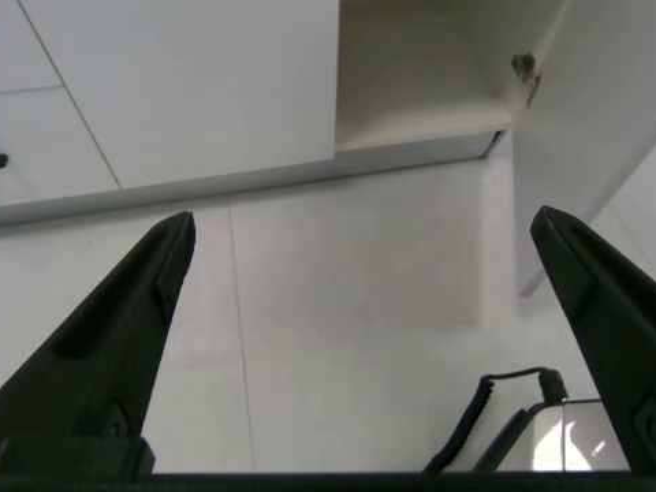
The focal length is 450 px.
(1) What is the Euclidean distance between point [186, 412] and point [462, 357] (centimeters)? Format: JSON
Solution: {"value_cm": 43.4}
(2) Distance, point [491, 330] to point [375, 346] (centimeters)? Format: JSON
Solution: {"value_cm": 19.9}
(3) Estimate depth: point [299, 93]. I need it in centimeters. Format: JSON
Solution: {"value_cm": 71.0}
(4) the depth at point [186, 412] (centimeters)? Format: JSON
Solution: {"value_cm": 66.4}
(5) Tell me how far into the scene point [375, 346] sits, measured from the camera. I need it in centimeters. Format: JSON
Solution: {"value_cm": 72.7}
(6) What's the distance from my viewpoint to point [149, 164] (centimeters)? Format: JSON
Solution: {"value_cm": 75.3}
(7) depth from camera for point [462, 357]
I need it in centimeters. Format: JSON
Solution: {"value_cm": 71.8}
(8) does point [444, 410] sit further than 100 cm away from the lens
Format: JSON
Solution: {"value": false}
